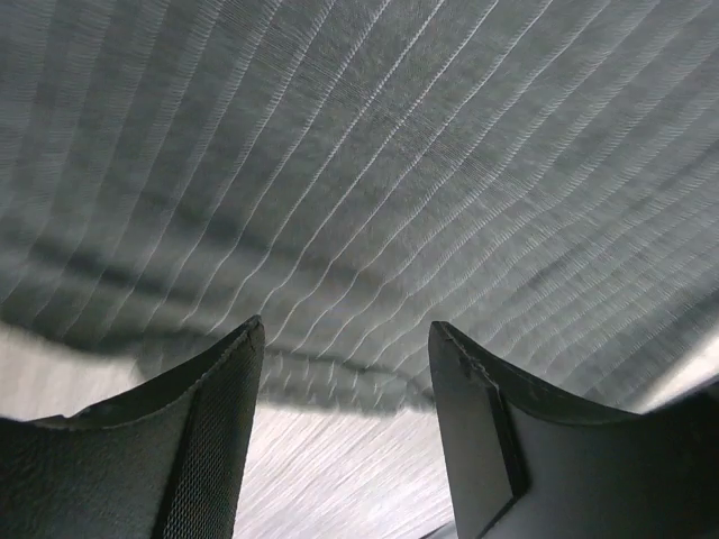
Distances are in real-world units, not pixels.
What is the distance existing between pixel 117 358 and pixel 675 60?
24.0 centimetres

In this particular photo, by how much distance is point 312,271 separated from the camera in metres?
0.173

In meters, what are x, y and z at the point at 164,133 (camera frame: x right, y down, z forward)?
(-0.060, -0.042, 0.134)

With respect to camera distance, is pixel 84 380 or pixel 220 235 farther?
pixel 84 380

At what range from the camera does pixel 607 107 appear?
0.447ft

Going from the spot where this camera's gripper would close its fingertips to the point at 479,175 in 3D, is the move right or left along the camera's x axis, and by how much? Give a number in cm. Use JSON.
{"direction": "right", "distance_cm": 4.4}

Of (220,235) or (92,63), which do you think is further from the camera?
(220,235)

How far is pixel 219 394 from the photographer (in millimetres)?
96

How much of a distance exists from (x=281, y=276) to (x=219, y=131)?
2.40 inches

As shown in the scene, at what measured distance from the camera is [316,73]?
0.410 feet

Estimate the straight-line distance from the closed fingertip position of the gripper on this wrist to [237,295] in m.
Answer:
0.056

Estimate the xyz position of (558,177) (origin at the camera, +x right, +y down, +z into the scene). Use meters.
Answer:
(0.069, -0.033, 0.152)

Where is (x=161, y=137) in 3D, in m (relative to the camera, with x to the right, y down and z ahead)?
(-0.061, -0.041, 0.134)

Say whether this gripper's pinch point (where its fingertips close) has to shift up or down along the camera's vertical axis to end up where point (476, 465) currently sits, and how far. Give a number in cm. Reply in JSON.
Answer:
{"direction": "down", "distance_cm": 2.3}

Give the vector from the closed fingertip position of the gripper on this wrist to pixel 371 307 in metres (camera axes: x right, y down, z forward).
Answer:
(0.008, -0.003, 0.039)

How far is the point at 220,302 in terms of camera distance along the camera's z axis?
181mm

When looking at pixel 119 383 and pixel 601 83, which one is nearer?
pixel 601 83

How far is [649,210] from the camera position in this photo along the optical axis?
6.44 inches

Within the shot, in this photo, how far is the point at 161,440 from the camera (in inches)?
2.61

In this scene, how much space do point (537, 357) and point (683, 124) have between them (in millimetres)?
121

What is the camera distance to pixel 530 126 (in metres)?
0.139

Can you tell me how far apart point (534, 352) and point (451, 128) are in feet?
0.419

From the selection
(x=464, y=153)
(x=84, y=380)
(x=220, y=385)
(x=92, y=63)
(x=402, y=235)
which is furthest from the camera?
(x=84, y=380)

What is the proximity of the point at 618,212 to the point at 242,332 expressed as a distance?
141 millimetres

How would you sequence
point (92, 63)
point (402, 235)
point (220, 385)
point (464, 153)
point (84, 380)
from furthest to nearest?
point (84, 380) → point (402, 235) → point (464, 153) → point (92, 63) → point (220, 385)

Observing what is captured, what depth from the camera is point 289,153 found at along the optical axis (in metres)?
0.140
